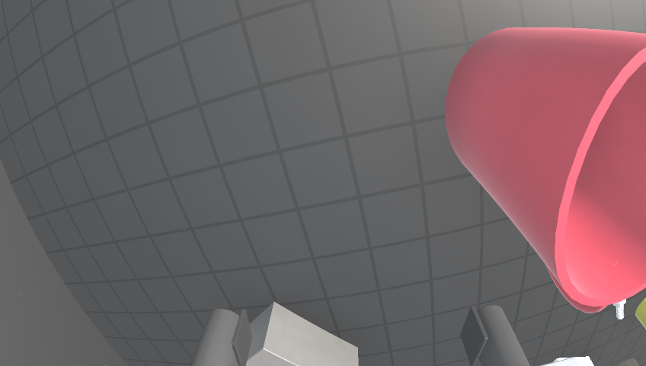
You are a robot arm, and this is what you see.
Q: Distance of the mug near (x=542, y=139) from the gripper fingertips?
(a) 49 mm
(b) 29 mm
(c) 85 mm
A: (c)
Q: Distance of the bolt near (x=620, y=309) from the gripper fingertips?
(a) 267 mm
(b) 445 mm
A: (a)
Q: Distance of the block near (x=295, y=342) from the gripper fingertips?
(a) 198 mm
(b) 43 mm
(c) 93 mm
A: (c)
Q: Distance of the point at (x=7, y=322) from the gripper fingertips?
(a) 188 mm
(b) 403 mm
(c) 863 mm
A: (b)
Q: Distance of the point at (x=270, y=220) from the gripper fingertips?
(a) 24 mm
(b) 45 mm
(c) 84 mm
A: (c)
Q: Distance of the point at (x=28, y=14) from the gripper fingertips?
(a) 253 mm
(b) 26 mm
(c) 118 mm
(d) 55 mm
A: (a)
